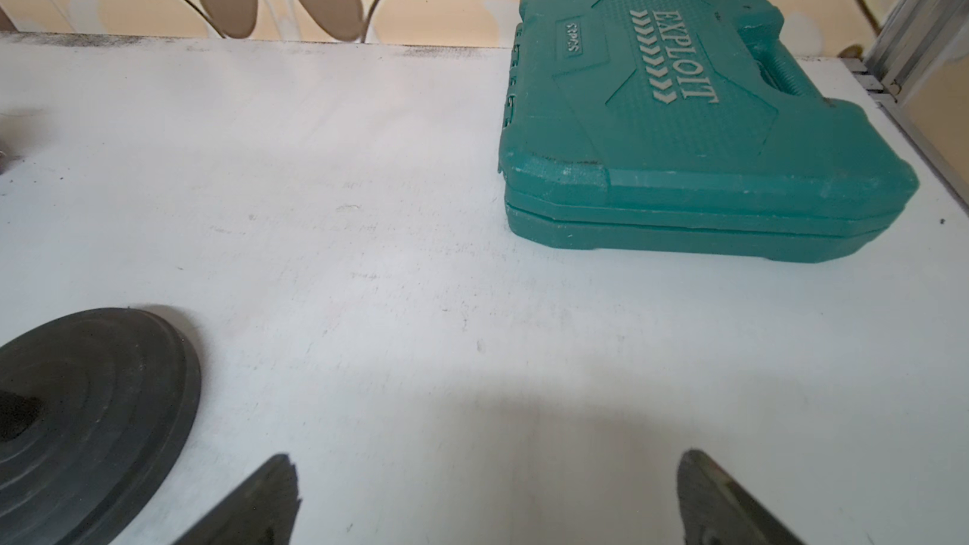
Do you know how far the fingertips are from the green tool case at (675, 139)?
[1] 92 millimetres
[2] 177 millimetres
[2]

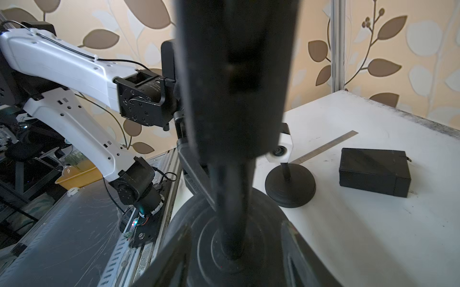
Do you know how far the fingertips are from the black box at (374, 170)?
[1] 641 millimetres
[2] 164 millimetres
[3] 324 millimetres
[3]

